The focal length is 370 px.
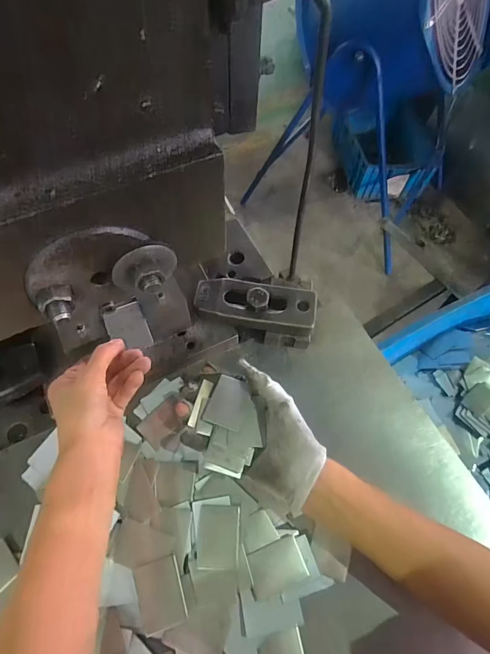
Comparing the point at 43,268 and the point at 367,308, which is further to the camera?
the point at 367,308

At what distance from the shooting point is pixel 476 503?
1.151 feet

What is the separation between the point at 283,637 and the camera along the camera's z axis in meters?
0.301

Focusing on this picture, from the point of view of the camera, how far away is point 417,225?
1.592 m

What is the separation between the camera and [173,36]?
0.145 meters

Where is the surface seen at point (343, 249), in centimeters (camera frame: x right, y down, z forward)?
(40.1, -31.8, 152.9)

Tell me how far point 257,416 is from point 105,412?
0.132m

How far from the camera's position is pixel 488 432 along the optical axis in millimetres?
584

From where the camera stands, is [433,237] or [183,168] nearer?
[183,168]

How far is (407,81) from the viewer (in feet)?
3.363

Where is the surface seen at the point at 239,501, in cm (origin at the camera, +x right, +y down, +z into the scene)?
(-0.5, 15.7, 33.6)

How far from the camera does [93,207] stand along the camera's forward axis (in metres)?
0.180

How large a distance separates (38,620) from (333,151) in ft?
5.969

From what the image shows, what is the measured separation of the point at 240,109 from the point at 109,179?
0.154 metres

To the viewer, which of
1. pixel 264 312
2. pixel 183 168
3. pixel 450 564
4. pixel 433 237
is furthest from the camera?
pixel 433 237

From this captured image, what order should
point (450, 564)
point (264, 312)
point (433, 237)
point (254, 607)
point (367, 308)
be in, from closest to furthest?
point (450, 564) → point (254, 607) → point (264, 312) → point (367, 308) → point (433, 237)

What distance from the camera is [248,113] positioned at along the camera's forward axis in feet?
0.947

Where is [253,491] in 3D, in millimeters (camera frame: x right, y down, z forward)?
(8, 151, 344)

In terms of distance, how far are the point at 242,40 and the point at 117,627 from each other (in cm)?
44.1

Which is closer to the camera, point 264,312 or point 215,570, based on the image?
point 215,570

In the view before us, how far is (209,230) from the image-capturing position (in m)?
0.236

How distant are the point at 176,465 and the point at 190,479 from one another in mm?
19

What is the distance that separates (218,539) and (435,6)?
109.8cm
